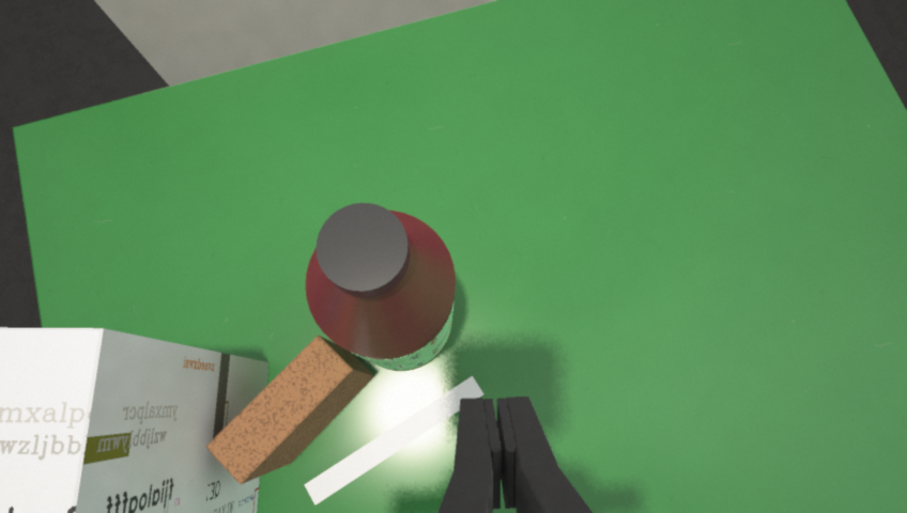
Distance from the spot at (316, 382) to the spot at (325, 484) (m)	0.11
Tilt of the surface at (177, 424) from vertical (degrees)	0
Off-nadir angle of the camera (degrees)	14
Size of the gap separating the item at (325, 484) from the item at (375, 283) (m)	0.02
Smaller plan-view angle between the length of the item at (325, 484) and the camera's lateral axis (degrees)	32
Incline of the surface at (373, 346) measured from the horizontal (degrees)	63
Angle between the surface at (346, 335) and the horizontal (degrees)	63
